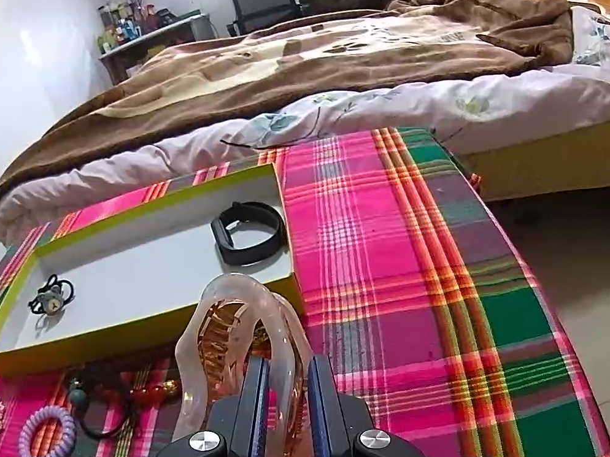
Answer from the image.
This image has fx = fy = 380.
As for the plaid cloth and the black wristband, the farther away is the black wristband.
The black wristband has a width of 5.4 centimetres.
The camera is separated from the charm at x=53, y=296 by 29.0 centimetres.
